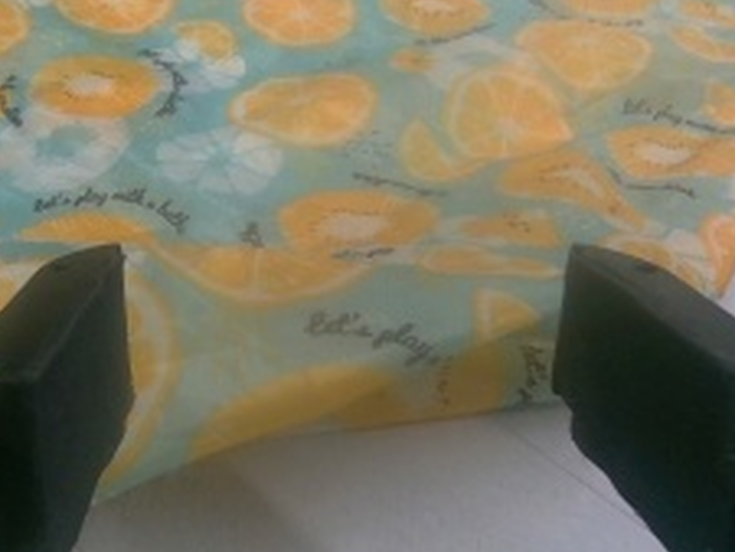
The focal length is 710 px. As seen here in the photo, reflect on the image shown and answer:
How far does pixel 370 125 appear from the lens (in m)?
0.25

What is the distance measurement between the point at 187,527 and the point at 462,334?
0.08m

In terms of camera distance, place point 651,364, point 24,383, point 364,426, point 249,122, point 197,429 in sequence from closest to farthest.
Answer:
1. point 24,383
2. point 651,364
3. point 197,429
4. point 364,426
5. point 249,122

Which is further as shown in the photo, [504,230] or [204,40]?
[204,40]

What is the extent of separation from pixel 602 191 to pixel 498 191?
3.2cm

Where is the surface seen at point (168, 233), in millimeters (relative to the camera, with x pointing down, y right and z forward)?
(-12, -59, 204)

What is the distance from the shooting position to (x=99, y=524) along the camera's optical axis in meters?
0.16

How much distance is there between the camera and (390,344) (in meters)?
0.15

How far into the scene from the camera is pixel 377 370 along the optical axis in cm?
15.2

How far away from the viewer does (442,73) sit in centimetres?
27.1

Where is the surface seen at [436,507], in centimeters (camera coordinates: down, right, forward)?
(5.6, 1.6, 17.7)

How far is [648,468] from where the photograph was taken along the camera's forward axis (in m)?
0.09

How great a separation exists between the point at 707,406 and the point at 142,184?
181 millimetres

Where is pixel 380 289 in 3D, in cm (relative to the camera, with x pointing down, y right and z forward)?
(0.3, 0.2, 16.2)

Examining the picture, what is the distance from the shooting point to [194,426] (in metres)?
0.14

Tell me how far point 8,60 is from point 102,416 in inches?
8.69

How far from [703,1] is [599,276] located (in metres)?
0.29

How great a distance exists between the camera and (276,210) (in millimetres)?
217

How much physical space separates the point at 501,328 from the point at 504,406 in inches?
1.40

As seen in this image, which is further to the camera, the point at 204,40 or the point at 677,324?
the point at 204,40

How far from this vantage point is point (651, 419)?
0.09 m

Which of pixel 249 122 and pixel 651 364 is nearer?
pixel 651 364

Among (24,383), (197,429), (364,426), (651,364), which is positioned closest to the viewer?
(24,383)
